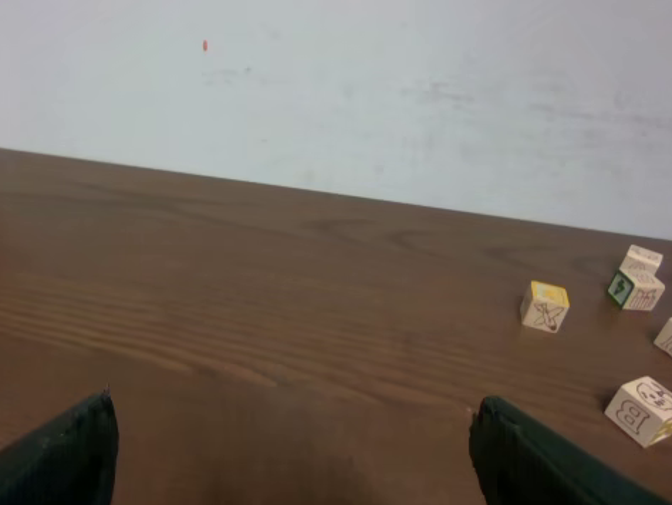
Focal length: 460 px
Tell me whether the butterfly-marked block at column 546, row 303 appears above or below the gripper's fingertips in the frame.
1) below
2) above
2) above
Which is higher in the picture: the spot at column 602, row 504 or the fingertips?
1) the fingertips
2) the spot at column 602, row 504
1) the fingertips
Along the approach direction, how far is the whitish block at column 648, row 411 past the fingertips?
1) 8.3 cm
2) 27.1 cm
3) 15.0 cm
3) 15.0 cm
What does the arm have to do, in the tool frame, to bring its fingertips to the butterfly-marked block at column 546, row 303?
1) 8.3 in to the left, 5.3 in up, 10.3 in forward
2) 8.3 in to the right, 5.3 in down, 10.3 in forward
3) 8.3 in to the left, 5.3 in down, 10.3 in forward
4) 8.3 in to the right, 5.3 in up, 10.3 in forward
2) 8.3 in to the right, 5.3 in down, 10.3 in forward
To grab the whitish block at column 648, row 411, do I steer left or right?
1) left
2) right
2) right
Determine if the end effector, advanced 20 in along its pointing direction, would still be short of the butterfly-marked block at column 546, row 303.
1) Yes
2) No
2) No
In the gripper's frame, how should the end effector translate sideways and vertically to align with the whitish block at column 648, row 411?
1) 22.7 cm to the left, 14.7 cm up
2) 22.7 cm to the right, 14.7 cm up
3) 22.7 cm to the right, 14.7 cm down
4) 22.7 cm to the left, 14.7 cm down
3) 22.7 cm to the right, 14.7 cm down
